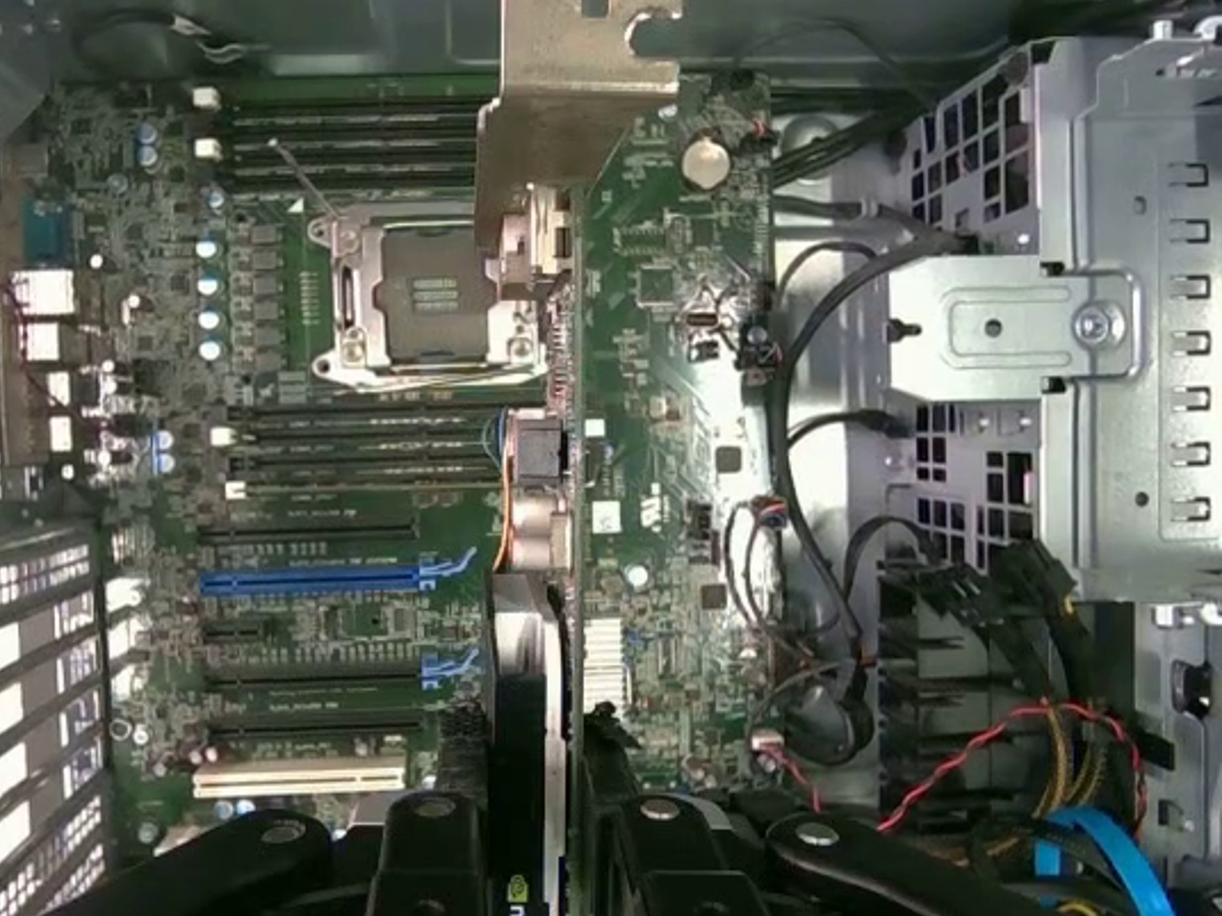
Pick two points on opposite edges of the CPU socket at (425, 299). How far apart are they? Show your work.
Real size ≈ 7.4 cm
Edges: (419, 204), (431, 383)
Size in pixels = sqrt((431 - 419)^2 + (383 - 204)^2) = 179 px
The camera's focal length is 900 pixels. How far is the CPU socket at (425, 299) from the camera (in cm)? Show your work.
Distance from the camera = focal length * real size / size in pixels = 900 * 7.4 / 179 = 37.2 cm
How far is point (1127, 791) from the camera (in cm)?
29.8
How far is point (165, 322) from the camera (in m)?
0.37
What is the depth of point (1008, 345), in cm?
29.9
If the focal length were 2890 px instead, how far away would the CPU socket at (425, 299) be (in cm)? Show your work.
Distance from the camera = focal length * real size / size in pixels = 2890 * 7.4 / 179 = 119.5 cm
